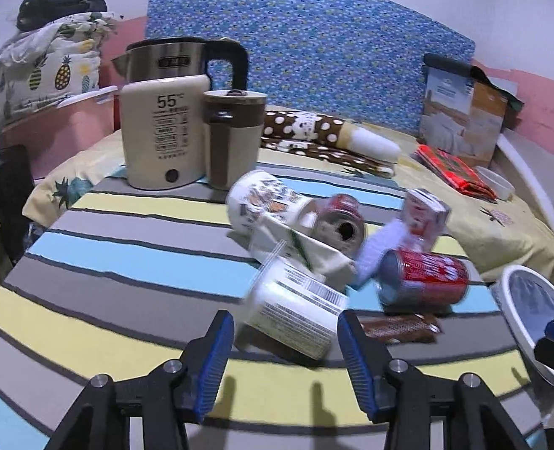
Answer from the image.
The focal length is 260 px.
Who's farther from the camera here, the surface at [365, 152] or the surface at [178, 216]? surface at [365, 152]
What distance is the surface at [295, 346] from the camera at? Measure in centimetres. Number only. 15.8
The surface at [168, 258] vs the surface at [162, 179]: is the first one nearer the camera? Yes.
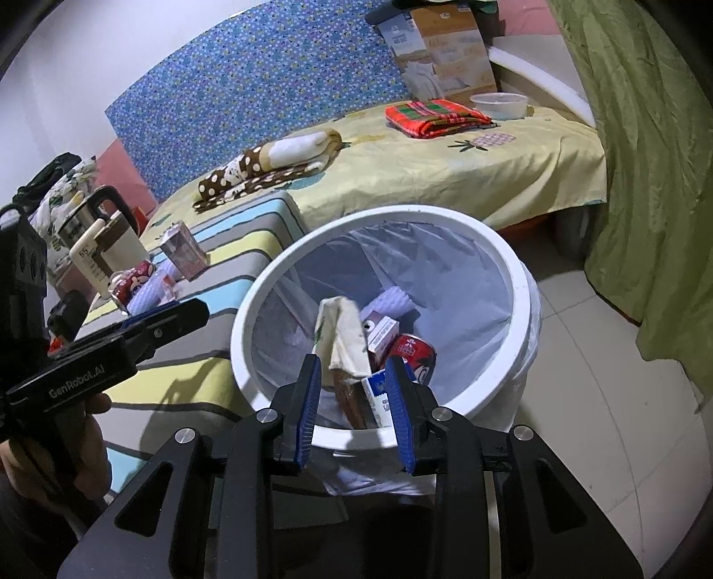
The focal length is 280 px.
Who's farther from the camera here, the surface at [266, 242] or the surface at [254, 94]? surface at [254, 94]
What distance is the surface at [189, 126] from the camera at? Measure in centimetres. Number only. 113.1
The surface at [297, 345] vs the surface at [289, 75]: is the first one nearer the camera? Yes.
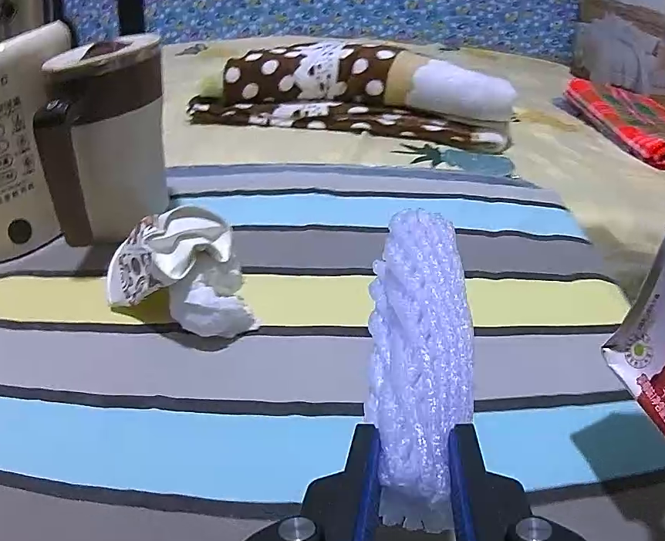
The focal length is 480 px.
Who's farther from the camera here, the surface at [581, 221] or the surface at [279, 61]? surface at [279, 61]
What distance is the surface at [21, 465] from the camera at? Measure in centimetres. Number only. 17.8
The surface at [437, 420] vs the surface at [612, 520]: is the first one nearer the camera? Yes.
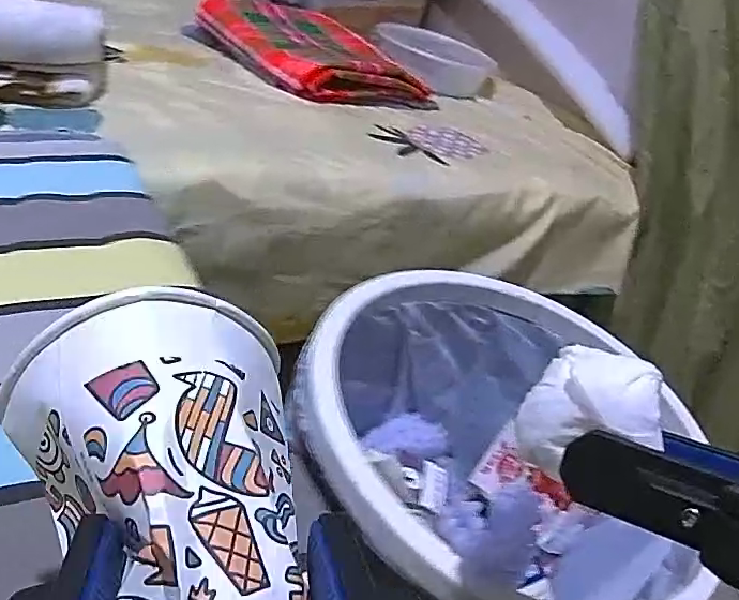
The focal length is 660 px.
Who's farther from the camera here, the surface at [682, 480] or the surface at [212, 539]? surface at [682, 480]
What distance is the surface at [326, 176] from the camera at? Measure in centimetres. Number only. 68.5
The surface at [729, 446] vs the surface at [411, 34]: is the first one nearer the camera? Yes.
